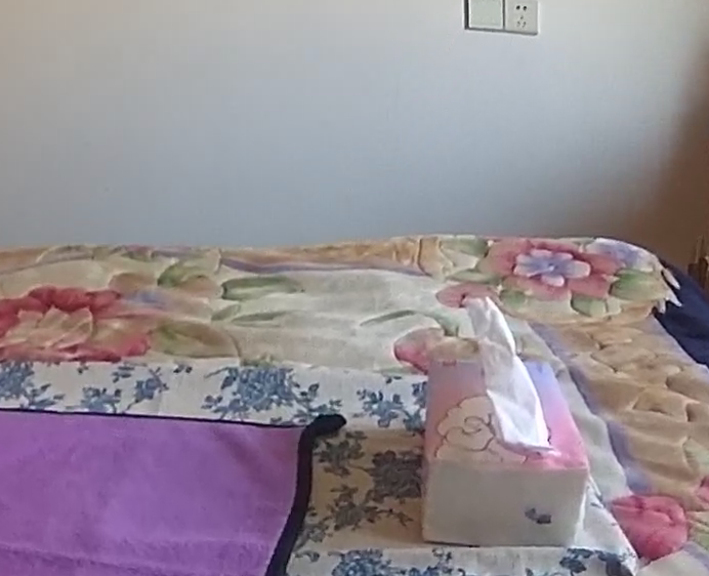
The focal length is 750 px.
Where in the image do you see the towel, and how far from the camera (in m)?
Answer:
(x=99, y=525), 0.4 meters
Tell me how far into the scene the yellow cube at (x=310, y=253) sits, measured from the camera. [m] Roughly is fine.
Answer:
not visible
